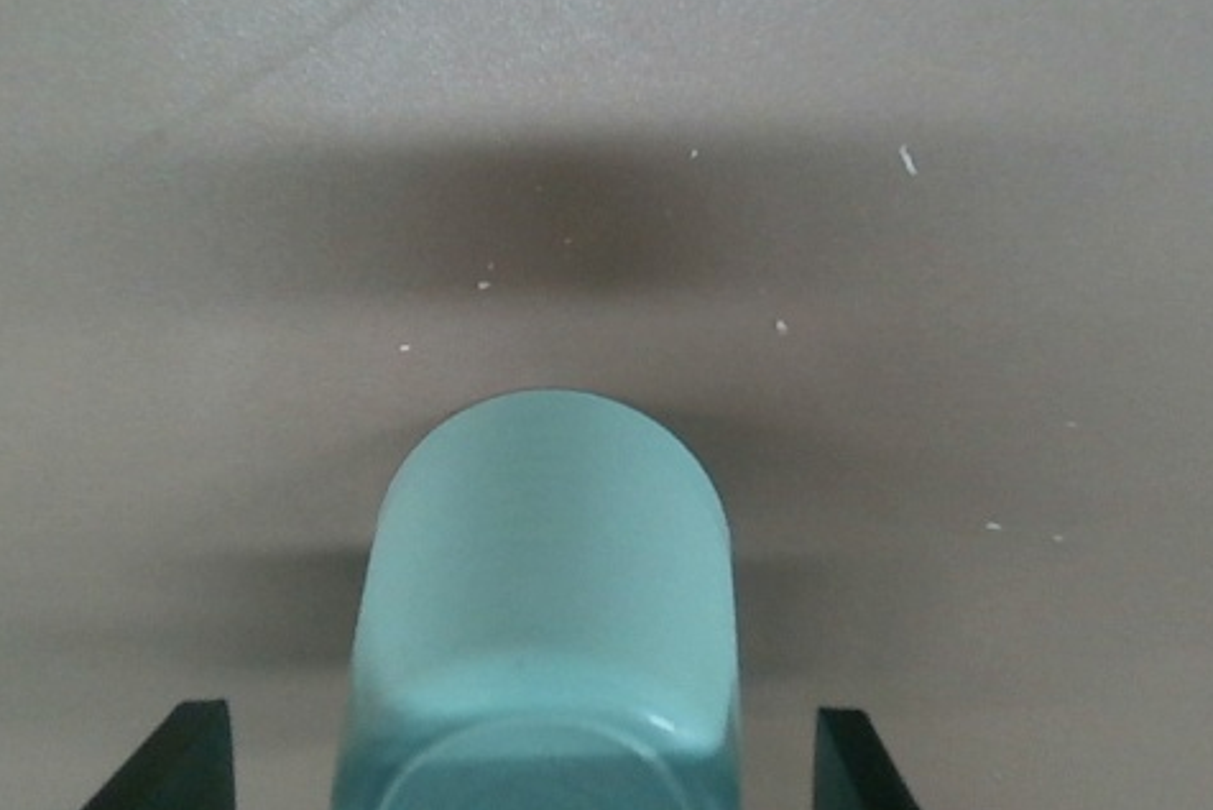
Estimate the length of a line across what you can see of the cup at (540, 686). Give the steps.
Physical size: about 5.6 cm
Edges: (351, 686), (736, 686)
Size in the image = 736 - 351 = 385 px
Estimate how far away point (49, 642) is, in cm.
21.2
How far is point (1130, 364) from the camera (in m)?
0.198
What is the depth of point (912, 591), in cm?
21.2
